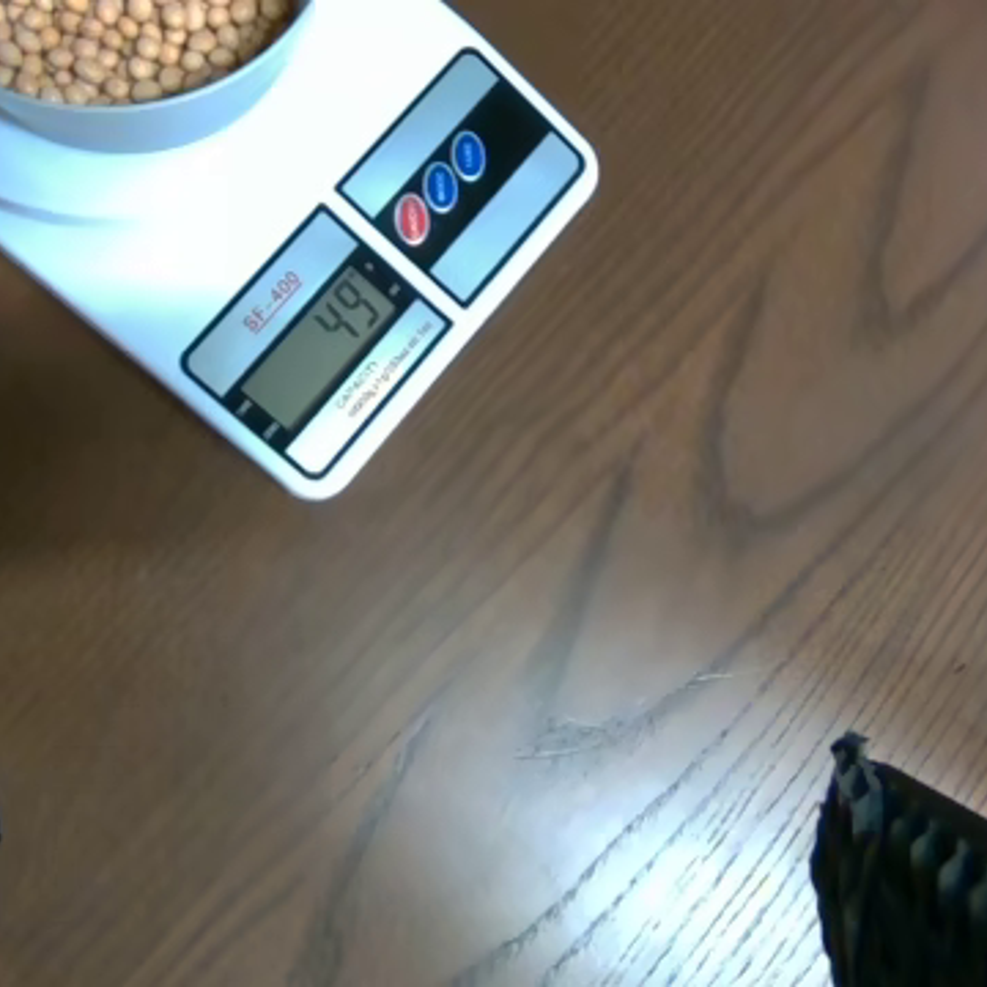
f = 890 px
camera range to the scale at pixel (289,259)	272 millimeters
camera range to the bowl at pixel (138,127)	222 millimeters
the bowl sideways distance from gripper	left by 68 millimeters
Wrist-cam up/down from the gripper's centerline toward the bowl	up
